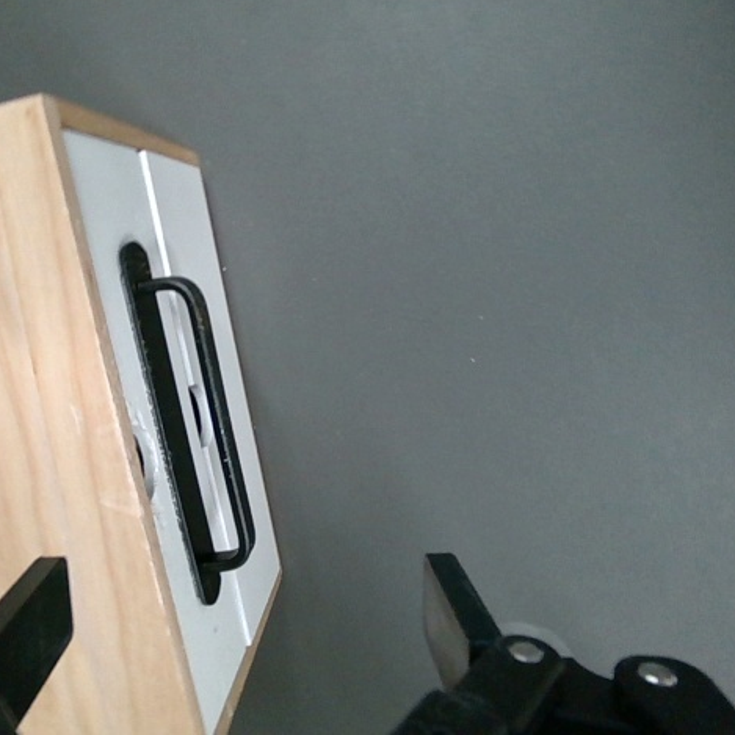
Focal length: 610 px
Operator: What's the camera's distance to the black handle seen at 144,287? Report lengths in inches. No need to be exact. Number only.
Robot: 12
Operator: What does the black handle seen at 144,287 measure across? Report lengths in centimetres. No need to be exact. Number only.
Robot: 4
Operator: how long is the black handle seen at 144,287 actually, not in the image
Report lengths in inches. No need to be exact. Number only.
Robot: 6
